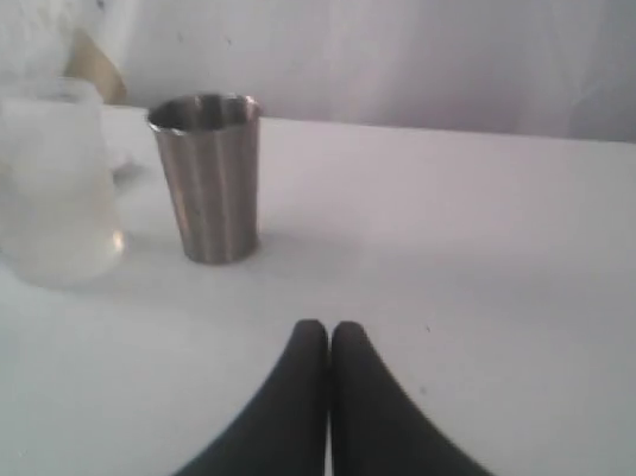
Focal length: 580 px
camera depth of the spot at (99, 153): 0.438 meters
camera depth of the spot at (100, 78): 0.872 meters
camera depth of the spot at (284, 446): 0.074 meters
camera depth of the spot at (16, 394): 0.355 meters
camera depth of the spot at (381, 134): 0.735 meters
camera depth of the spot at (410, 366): 0.370 meters
